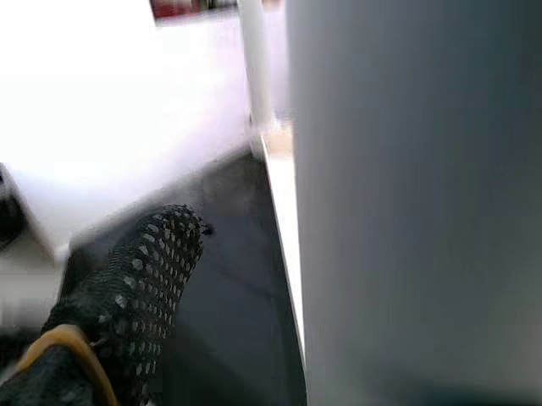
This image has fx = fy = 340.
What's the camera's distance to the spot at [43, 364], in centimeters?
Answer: 6.7 cm
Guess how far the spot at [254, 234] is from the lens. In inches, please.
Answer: 14.7 in
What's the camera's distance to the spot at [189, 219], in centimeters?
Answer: 9.6 cm
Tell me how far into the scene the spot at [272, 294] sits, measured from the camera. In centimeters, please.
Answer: 29.7 cm
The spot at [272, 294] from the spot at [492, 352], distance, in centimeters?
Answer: 24.4 cm
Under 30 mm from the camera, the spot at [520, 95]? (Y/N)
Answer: N
